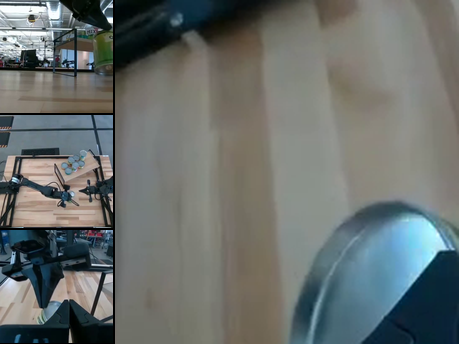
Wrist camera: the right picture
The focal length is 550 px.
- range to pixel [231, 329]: 28.9 centimetres
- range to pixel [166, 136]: 39.1 centimetres
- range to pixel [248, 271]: 30.0 centimetres
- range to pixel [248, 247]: 30.7 centimetres
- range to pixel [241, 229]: 31.7 centimetres
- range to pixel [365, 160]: 29.1 centimetres
